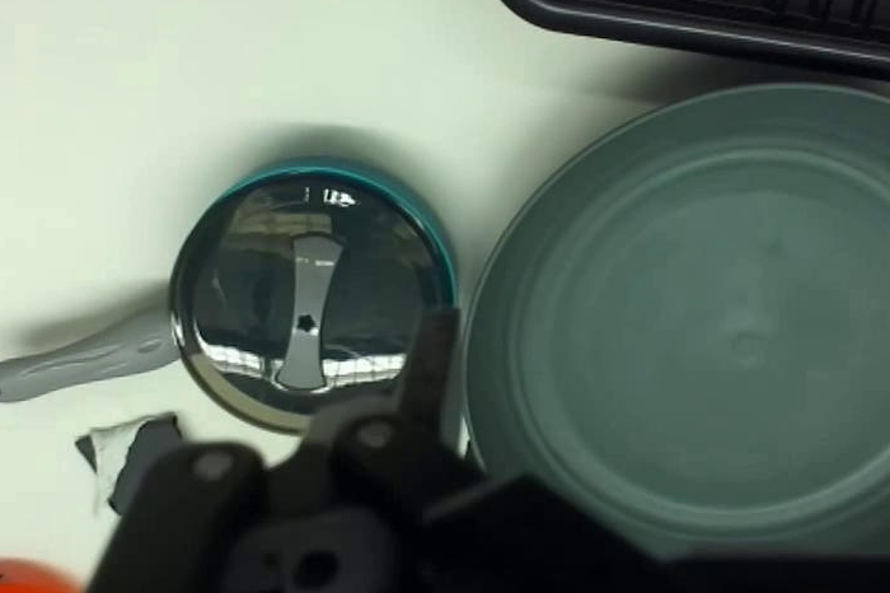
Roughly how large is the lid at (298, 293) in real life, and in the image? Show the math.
Physical span ≈ 11.9 cm
Opposite edges: (181, 346), (440, 231)
Apparent span = √((440 - 181)² + (346 - 231)²) = 283 px
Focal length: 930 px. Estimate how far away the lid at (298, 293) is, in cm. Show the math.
Distance = focal length · physical span / apparent span = 930 · 11.9 / 283 = 39.1 cm
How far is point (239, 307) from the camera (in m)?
0.380
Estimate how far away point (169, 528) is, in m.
0.098
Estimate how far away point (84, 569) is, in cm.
46.5
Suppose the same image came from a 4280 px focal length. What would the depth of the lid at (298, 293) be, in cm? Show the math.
Distance = focal length · physical span / apparent span = 4280 · 11.9 / 283 = 180.0 cm
